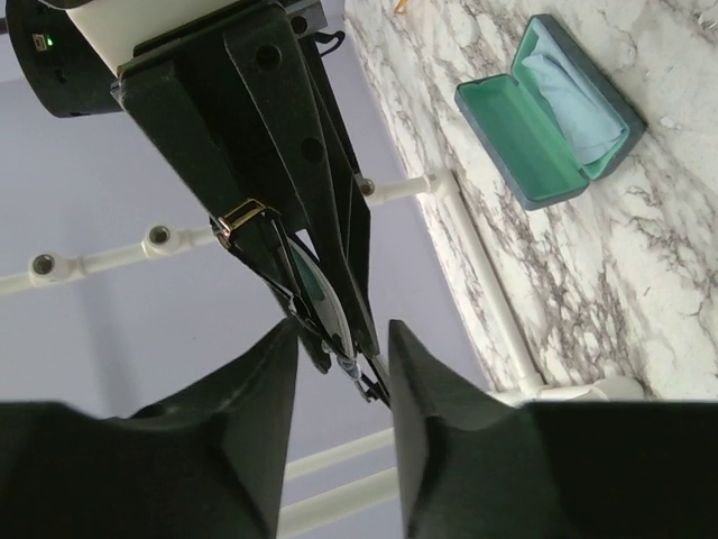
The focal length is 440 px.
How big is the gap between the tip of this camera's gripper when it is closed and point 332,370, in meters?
0.68

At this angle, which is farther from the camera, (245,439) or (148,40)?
(148,40)

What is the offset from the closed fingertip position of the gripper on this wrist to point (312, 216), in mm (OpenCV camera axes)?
(-12, -41, 15)

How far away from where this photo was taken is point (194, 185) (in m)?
0.16

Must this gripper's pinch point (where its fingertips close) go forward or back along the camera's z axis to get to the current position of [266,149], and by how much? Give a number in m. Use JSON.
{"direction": "forward", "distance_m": 0.026}

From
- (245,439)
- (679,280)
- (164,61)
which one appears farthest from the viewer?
(679,280)

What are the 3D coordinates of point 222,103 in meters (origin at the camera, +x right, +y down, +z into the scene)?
(-0.051, -0.062, 0.159)

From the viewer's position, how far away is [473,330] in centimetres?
82.5

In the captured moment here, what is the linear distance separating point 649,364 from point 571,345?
115 millimetres

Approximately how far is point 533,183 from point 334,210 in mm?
298

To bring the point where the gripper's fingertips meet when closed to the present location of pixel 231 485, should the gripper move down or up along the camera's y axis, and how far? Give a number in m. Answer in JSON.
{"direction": "down", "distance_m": 0.017}

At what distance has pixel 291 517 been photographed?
37.4cm

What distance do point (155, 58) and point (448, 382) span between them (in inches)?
5.45

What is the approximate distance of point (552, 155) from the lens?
16.68 inches

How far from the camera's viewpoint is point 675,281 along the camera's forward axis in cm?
37.0

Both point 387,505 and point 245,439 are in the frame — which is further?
point 387,505

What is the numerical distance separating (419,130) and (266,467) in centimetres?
76.3

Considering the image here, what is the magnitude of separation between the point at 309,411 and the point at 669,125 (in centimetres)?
66.8

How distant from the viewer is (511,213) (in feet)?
1.91

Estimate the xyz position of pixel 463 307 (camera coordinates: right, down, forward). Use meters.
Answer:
(0.191, 0.061, 0.832)

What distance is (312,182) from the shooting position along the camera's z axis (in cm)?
16.1

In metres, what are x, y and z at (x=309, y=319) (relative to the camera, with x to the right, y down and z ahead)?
(-0.020, 0.017, 0.165)

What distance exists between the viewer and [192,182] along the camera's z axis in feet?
0.52

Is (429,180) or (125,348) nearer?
(429,180)

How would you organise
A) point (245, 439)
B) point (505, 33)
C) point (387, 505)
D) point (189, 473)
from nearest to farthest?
point (189, 473) → point (245, 439) → point (505, 33) → point (387, 505)

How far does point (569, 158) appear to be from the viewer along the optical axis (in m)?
0.42
